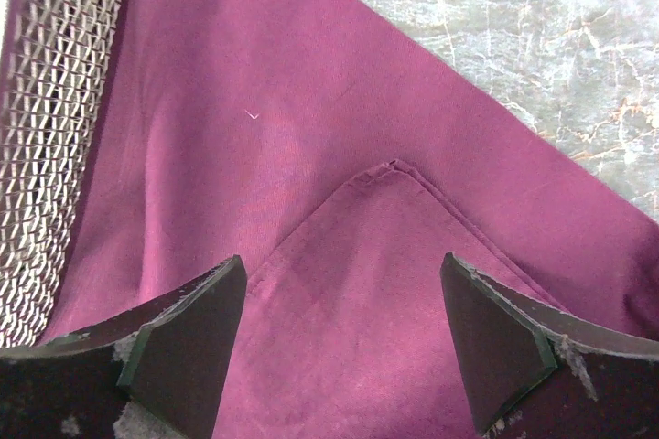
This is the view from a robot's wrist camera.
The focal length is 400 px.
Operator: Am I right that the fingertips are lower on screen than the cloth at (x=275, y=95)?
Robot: yes
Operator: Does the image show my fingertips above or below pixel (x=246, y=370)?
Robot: above
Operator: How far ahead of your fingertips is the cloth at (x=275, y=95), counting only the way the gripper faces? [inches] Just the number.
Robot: 2.6
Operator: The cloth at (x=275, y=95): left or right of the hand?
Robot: left
